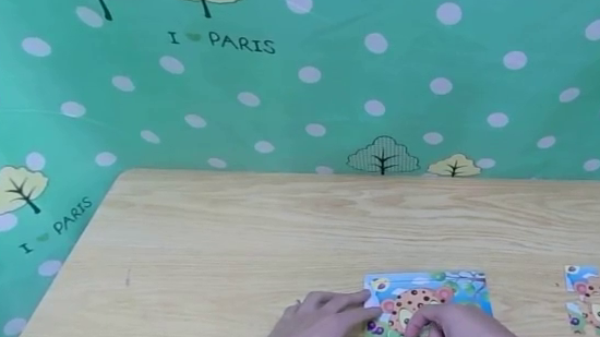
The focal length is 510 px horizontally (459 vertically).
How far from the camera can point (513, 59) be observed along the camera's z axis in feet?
1.751

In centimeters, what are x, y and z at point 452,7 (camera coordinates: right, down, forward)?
(15.8, -18.5, 50.7)

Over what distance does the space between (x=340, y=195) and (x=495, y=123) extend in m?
0.246

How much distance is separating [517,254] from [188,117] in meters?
0.470

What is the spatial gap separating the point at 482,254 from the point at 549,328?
0.411 ft

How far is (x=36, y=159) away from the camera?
2.327 ft

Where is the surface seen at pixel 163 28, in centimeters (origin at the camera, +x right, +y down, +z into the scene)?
(-14.4, -16.8, 58.4)

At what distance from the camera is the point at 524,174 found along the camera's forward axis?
2.293 ft

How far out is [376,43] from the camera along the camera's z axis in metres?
0.560

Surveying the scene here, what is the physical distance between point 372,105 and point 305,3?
167 mm

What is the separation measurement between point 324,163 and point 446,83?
23.4 cm

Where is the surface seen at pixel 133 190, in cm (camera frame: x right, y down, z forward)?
(-23.3, 3.5, 78.4)

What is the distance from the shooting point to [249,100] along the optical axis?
0.659 m

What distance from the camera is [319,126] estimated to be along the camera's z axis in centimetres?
67.9

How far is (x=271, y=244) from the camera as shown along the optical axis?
2.234ft

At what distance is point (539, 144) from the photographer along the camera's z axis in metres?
0.646

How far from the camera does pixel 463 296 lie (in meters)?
0.583
